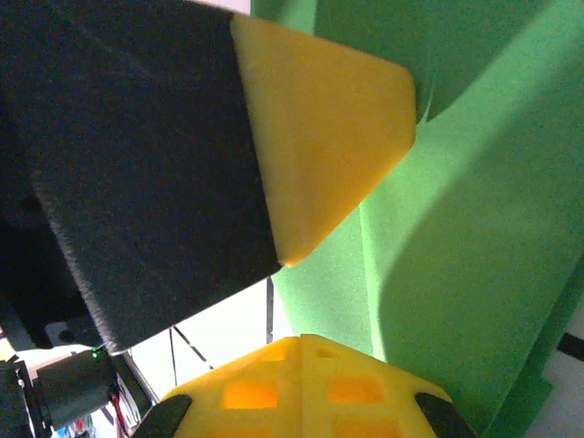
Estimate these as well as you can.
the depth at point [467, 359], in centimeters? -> 7.7 cm or so.
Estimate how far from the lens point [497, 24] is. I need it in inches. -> It's 2.3 in away.
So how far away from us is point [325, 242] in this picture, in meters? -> The depth is 0.103 m.
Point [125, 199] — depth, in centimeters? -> Roughly 4.3 cm.
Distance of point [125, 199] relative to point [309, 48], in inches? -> Looks like 1.2 in.
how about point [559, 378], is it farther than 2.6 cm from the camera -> yes
